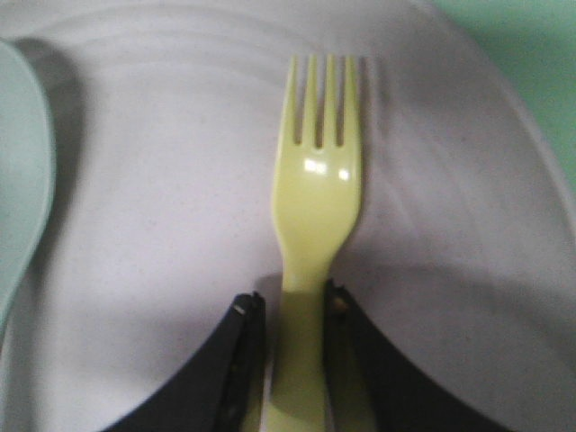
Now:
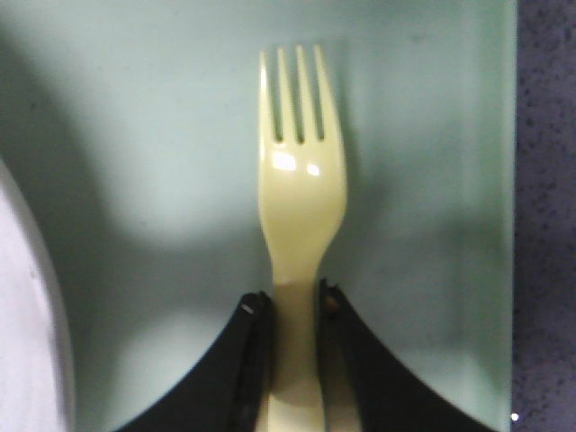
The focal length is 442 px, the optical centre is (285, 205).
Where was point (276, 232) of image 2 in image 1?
moved
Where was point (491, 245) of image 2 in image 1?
out of view
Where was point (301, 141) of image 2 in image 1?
moved
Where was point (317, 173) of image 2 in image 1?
moved
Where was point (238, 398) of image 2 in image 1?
on the gripper
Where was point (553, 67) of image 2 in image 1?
out of view
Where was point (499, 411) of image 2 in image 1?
out of view
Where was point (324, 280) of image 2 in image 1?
moved
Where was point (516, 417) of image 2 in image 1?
out of view
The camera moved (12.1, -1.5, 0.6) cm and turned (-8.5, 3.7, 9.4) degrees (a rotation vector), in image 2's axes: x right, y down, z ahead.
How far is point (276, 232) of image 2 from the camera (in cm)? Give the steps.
Same point in image 1: it moved, so can't triangulate
Depth: about 11.8 cm
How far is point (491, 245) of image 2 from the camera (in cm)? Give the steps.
Same point in image 1: out of view, so can't triangulate
Depth: about 13.1 cm
